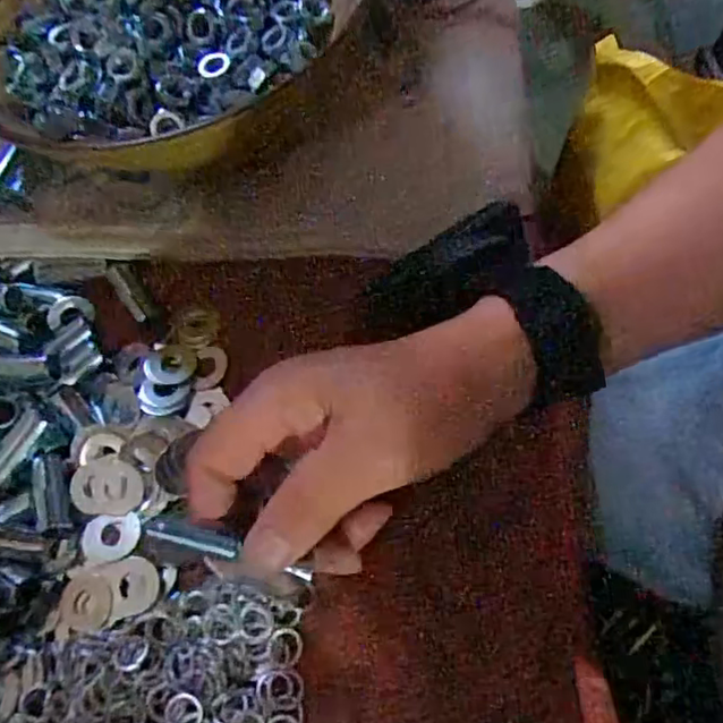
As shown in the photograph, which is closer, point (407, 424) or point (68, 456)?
point (407, 424)

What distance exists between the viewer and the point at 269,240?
0.339 m

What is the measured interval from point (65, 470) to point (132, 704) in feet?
0.316

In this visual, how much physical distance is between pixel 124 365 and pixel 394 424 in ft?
0.481

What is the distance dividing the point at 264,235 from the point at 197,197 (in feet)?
0.116

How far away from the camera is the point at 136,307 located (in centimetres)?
32.7

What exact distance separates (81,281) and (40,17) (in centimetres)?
12.9

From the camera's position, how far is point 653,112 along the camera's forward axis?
39.6cm

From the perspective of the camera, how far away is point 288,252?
34.4 cm

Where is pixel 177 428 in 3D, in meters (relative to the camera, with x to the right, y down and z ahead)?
(-0.080, 0.029, 0.304)

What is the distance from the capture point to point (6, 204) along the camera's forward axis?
32.8cm

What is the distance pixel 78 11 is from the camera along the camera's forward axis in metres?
0.336

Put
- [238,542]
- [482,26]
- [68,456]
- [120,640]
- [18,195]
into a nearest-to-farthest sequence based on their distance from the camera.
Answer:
[238,542] < [120,640] < [68,456] < [18,195] < [482,26]

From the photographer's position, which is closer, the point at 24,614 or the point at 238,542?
the point at 238,542

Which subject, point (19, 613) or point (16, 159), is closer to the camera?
point (19, 613)

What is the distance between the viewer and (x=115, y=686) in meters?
0.261

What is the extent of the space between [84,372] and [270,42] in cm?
17.8

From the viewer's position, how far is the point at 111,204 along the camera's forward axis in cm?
32.3

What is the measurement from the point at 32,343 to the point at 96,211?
6.7cm

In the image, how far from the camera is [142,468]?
0.296 metres

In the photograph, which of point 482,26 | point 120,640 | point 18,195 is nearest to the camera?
point 120,640

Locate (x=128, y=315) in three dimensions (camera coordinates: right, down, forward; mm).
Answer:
(-109, -22, 327)

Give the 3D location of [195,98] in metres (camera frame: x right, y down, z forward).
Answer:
(-0.079, -0.126, 0.331)
